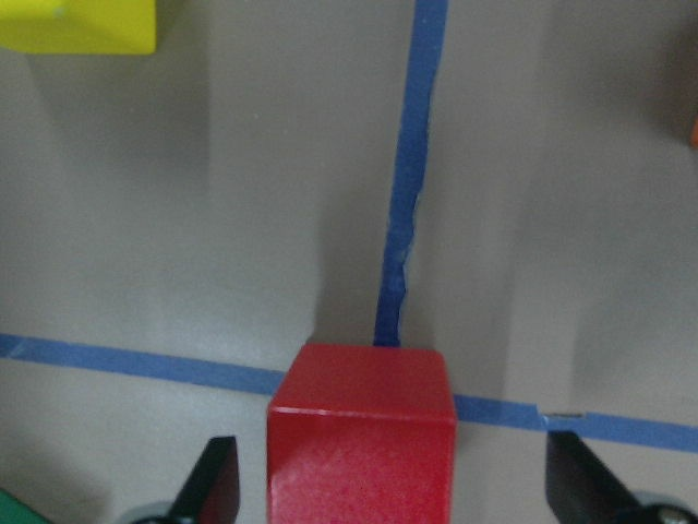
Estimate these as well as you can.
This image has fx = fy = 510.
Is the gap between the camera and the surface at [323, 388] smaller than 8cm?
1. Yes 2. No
2
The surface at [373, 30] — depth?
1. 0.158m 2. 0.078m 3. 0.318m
1
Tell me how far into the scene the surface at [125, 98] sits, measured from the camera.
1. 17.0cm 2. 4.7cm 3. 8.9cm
1
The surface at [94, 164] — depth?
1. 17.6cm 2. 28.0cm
1
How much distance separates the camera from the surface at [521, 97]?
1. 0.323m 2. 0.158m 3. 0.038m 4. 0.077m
2
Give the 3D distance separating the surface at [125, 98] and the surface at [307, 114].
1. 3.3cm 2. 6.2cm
2
